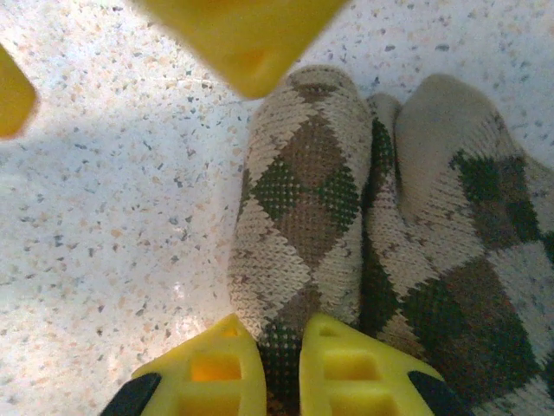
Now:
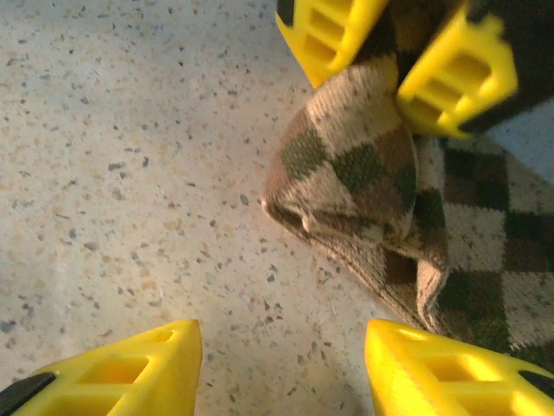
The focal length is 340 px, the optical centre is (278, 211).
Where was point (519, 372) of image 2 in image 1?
on the gripper
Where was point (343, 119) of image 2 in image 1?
moved
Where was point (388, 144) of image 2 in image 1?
moved
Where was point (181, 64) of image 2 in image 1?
[100, 333]
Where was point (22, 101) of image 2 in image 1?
out of view
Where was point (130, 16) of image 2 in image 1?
[54, 271]
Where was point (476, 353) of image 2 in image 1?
on the gripper
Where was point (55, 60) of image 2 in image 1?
out of view
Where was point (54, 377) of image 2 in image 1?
on the gripper
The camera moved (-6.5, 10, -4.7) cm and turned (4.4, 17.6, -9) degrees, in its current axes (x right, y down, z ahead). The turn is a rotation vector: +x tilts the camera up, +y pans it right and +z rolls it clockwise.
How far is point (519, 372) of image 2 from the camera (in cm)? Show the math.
Same point in image 1: it moves with the camera, so can't triangulate
Depth by eye ≈ 6.2 cm
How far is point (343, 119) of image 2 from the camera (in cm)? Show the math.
Same point in image 1: it moved, so can't triangulate
Depth by eye ≈ 9.5 cm
